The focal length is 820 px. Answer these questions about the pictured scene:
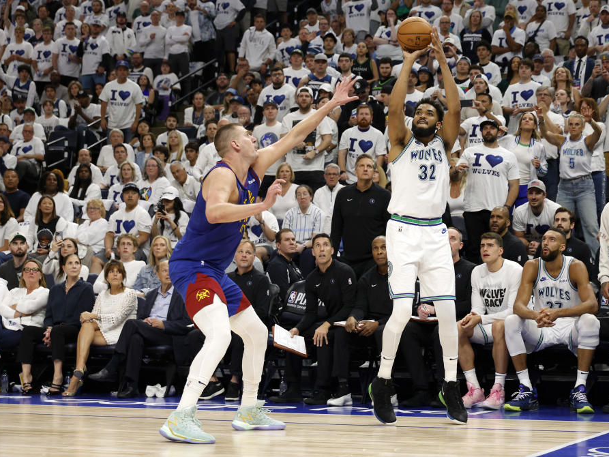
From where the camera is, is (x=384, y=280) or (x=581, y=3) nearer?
(x=384, y=280)

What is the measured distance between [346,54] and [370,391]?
9.37m

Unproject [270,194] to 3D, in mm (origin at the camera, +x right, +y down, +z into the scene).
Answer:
(-207, -205, 4997)

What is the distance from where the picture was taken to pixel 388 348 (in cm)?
610

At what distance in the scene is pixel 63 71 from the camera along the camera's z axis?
18.5m

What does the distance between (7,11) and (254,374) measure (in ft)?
56.5

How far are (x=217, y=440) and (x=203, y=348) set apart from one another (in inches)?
23.6

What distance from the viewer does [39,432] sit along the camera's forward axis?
5.89m

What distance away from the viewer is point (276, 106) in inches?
529

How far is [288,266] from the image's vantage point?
10157 mm

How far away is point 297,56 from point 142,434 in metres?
10.4

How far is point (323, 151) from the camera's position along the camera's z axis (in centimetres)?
1278

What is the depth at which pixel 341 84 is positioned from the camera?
5999 millimetres

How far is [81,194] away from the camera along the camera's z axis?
46.1ft

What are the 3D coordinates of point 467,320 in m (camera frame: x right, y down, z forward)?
(1.60, 0.91, 8.07)

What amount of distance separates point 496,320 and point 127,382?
4279 mm

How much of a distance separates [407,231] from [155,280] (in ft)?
17.7

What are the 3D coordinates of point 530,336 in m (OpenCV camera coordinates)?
(2.18, 1.04, 7.90)

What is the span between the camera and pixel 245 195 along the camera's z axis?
5752mm

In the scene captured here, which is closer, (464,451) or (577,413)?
(464,451)

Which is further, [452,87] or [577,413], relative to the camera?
[577,413]

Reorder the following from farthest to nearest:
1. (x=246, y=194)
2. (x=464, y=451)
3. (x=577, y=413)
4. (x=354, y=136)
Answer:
(x=354, y=136), (x=577, y=413), (x=246, y=194), (x=464, y=451)

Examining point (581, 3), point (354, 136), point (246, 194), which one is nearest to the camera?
point (246, 194)
